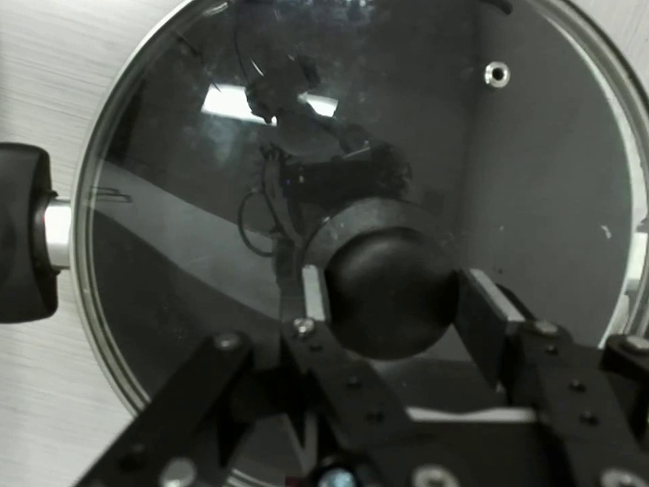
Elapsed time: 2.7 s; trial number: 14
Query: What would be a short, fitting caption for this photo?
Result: Gripper at a glass lid's knob
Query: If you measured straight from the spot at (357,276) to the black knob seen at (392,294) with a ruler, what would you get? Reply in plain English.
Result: The Euclidean distance from the spot at (357,276) to the black knob seen at (392,294) measures 0.5 inches.
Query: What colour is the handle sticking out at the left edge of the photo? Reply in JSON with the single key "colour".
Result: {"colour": "black"}
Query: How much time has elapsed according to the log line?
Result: The elapsed time is 2.7 seconds.
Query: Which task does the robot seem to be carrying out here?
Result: It seems to be grasping the knob of a pan lid, either to lift it off or to put it in place.
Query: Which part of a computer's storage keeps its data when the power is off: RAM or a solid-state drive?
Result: A solid-state drive keeps its data when the power is off.
